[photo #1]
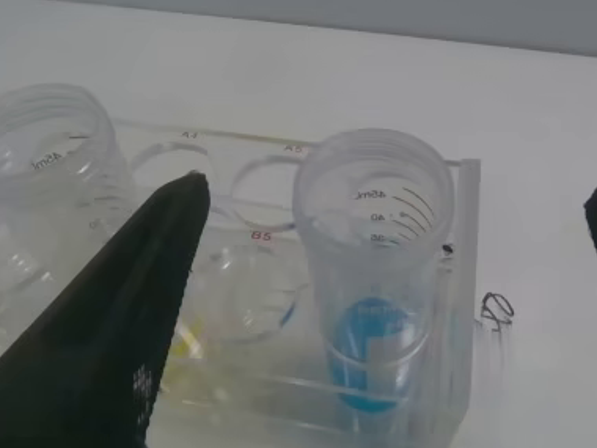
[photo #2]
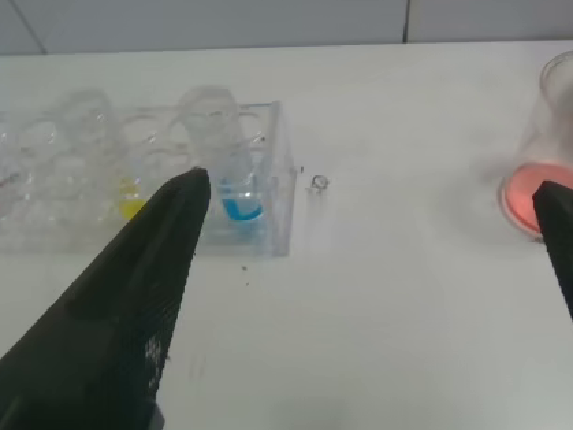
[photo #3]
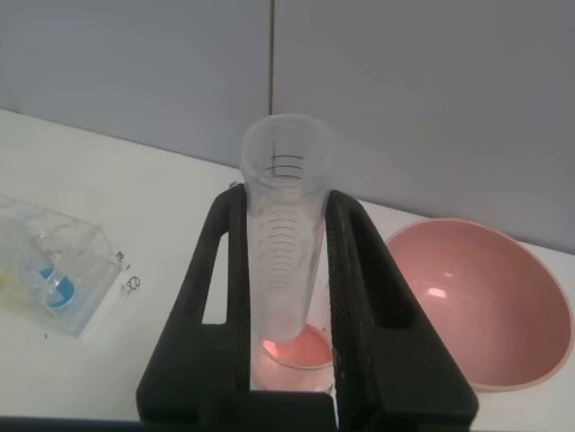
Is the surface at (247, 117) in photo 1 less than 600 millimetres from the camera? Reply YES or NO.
YES
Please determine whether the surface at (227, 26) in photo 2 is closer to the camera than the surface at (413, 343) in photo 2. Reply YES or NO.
NO
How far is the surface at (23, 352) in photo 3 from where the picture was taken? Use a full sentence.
Along the camera's viewing axis, the surface at (23, 352) in photo 3 is 337 millimetres out.
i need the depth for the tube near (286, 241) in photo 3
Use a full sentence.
Relative to the camera, the tube near (286, 241) in photo 3 sits at a depth of 132 millimetres.
